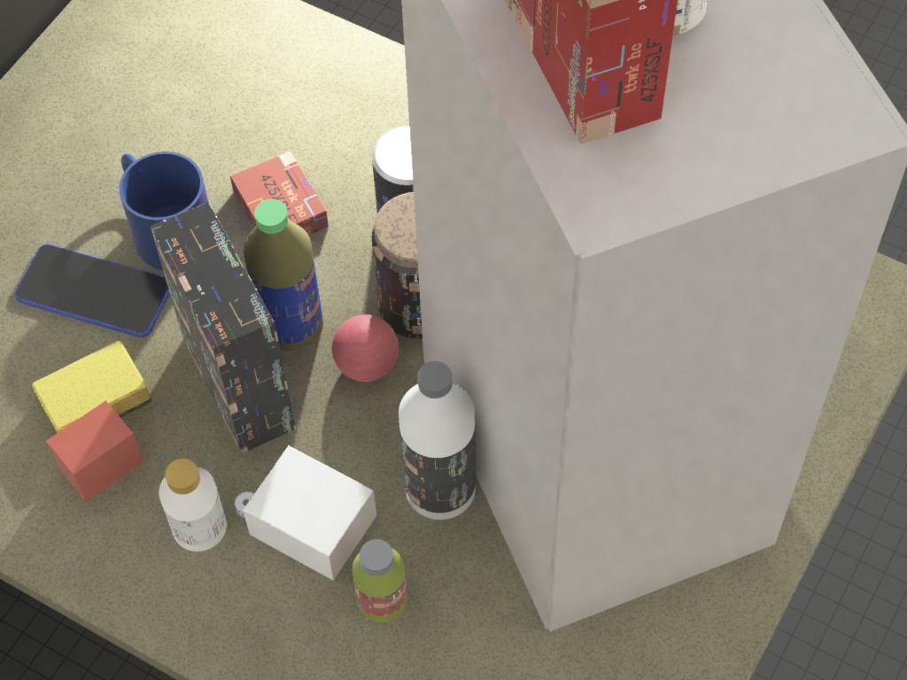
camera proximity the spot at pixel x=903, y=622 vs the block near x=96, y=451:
block near x=96, y=451
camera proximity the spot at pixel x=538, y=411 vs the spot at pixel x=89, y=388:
spot at pixel x=538, y=411
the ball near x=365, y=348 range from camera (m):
1.70
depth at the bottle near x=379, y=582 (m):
1.55
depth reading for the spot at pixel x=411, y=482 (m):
1.63
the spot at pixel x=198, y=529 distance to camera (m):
1.62
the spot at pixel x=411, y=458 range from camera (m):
1.58
